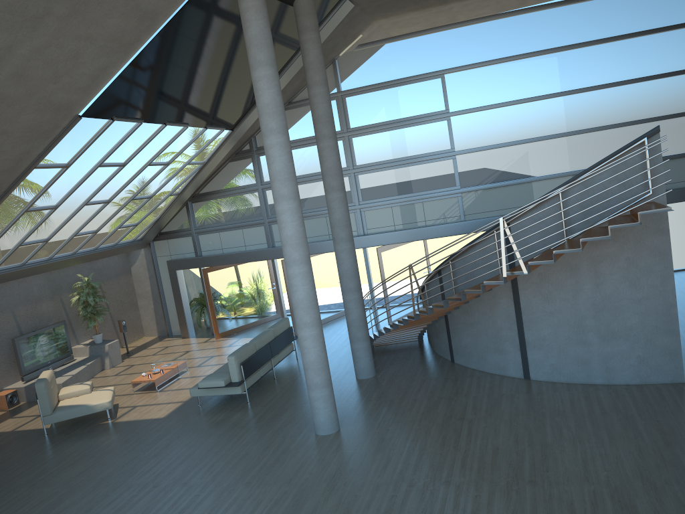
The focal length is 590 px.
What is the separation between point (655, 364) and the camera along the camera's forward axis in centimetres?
852

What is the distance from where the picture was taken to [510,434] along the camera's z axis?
7750 mm

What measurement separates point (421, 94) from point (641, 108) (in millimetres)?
4827

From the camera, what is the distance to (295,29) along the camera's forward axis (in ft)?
36.8

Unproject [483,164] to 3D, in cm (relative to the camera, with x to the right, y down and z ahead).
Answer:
(326, -213, 1373)

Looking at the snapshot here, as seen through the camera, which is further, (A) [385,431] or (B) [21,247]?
(B) [21,247]

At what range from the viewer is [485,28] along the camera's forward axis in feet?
43.7

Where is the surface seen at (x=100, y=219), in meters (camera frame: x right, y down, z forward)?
(-5.43, -0.85, 13.28)

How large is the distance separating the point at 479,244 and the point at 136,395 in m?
7.61

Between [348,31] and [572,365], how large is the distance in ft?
28.0

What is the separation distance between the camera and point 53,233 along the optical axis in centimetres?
1227

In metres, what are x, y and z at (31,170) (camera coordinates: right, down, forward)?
(-4.93, -1.37, 9.40)

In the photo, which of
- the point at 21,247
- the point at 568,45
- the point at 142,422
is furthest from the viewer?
the point at 568,45

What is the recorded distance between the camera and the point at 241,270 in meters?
16.8

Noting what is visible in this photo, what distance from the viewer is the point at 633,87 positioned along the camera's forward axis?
13062 millimetres

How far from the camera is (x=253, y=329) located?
1669cm

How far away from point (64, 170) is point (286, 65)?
4.98 m

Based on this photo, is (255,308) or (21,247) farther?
(255,308)

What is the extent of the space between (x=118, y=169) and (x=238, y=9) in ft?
13.8

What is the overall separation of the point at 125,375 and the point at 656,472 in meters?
11.4

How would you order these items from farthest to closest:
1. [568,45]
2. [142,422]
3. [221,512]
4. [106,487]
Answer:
[568,45]
[142,422]
[106,487]
[221,512]

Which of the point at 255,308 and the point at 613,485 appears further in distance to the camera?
the point at 255,308

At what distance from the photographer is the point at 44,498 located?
26.7ft
